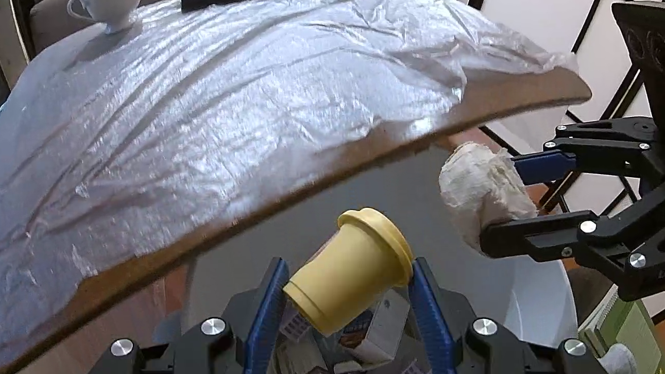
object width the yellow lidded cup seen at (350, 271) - 3cm
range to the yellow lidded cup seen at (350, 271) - 10cm
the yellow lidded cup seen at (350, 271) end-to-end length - 4cm
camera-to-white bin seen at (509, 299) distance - 26cm
